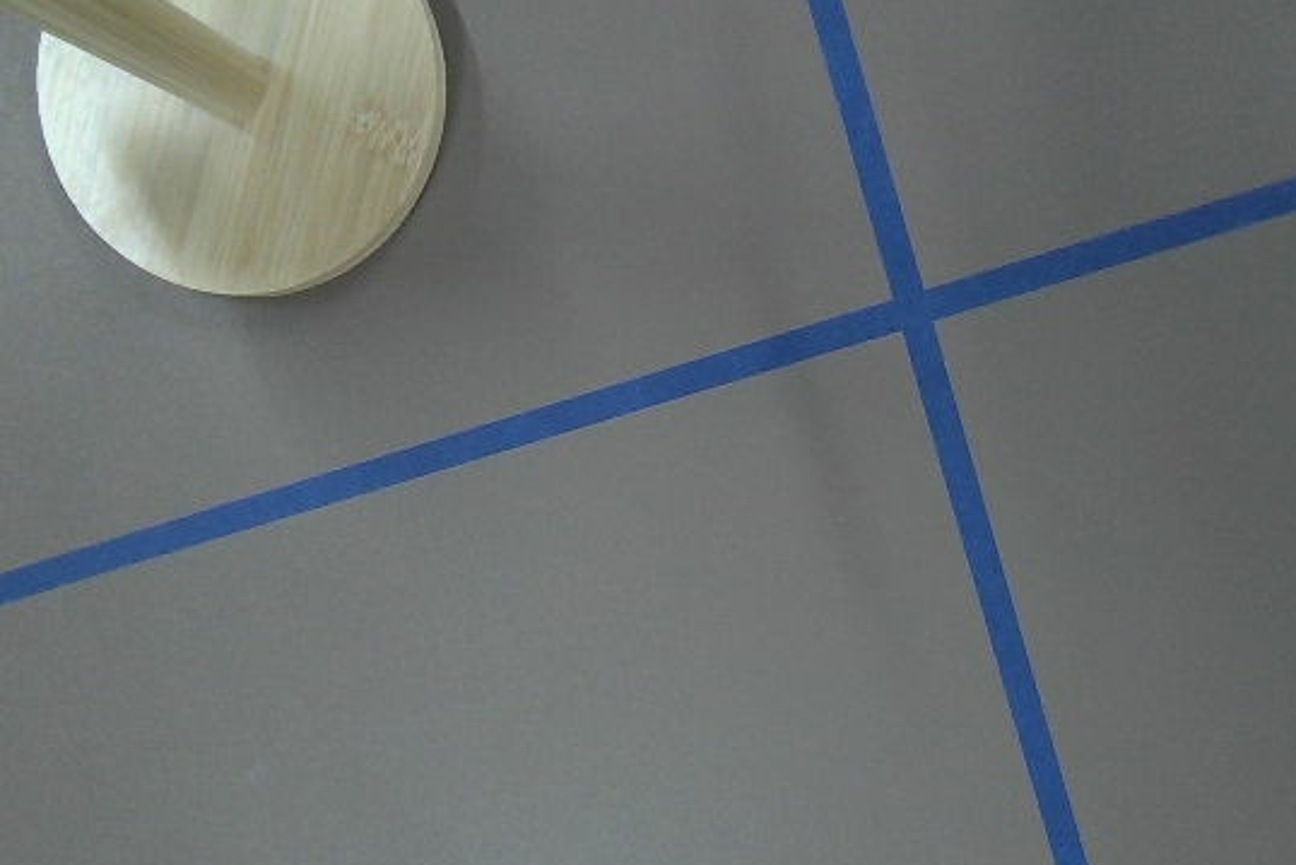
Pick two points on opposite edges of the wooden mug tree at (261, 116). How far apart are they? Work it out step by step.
True size ≈ 12.7 cm
Edges: (42, 116), (442, 116)
Size in pixels = 442 - 42 = 400 px
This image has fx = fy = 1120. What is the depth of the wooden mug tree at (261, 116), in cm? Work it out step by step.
Depth = focal length * true size / size in pixels = 1120 * 12.7 / 400 = 35.6 cm
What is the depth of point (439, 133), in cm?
34.6
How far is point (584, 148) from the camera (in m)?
0.351
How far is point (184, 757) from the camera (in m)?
0.378
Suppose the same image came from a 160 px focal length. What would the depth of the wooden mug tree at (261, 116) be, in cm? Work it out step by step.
Depth = focal length * true size / size in pixels = 160 * 12.7 / 400 = 5.1 cm
